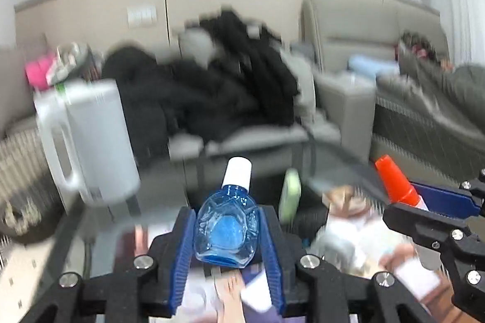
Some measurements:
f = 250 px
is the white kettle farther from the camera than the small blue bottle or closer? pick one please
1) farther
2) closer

1

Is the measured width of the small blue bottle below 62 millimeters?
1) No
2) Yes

2

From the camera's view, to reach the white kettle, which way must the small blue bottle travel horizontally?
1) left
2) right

1

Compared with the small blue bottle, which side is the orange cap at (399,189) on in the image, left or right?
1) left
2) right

2

